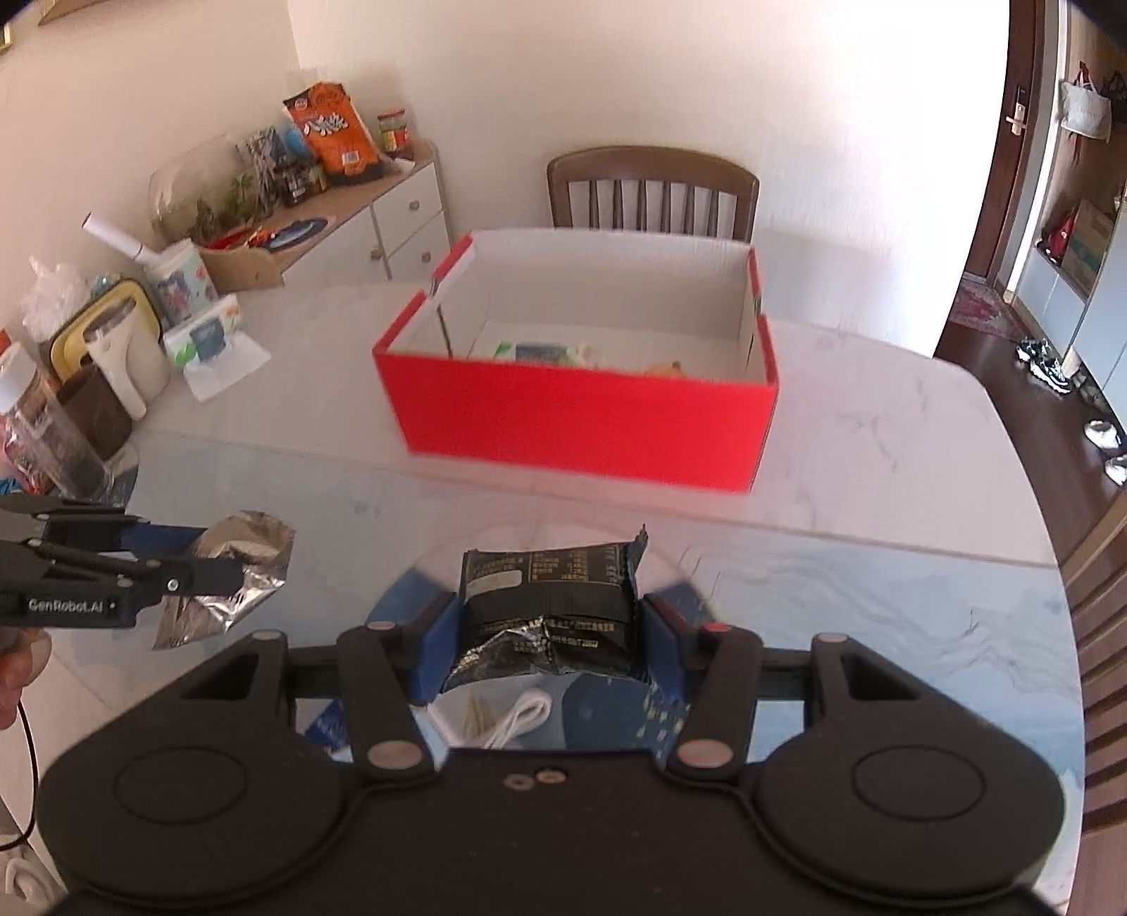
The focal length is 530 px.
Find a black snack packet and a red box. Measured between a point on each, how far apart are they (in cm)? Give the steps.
Black snack packet: at (542, 611), depth ≈ 13.4 cm
Red box: at (647, 300), depth ≈ 49.4 cm
Difference across the image ≈ 23.4 cm
Depth difference = 49.4 - 13.4 = 36.0 cm
Total distance = sqrt(difference across the image^2 + depth difference^2) = sqrt(23.4^2 + 36.0^2) = 42.9 cm
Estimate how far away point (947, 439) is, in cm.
39.8
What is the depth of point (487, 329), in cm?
54.6
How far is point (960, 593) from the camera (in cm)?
30.2
